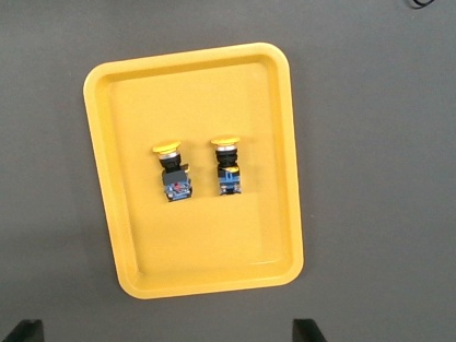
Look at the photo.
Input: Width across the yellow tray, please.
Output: 10.4 inches
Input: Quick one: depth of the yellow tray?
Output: 24.5 inches
